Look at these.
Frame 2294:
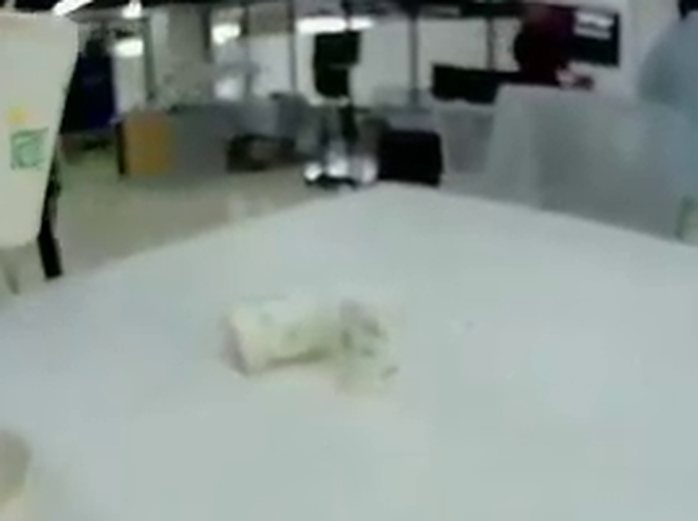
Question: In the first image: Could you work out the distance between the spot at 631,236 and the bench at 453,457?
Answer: 769 millimetres

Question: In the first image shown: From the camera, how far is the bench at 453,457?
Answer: 362 millimetres

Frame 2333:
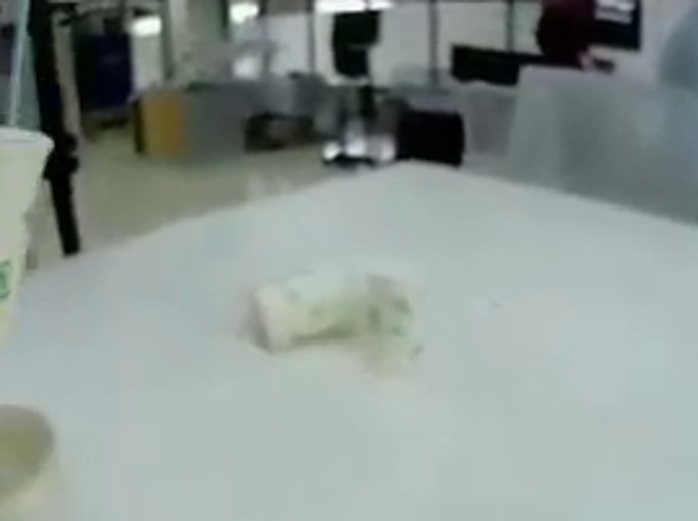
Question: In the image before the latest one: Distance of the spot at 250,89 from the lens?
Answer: 5616 millimetres

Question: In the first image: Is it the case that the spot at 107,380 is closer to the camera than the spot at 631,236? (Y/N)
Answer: Y

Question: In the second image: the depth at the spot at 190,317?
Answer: 527 millimetres

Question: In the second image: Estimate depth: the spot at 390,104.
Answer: 5240 millimetres

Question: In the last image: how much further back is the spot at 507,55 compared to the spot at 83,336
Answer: 4262 millimetres

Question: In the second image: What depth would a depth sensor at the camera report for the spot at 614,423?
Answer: 371 millimetres

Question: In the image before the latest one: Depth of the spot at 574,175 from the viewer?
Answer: 1080 millimetres

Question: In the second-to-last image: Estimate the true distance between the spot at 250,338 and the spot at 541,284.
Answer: 418 millimetres

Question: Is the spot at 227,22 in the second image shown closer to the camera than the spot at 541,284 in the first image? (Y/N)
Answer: N

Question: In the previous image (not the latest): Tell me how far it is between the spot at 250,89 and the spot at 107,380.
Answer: 5581 millimetres

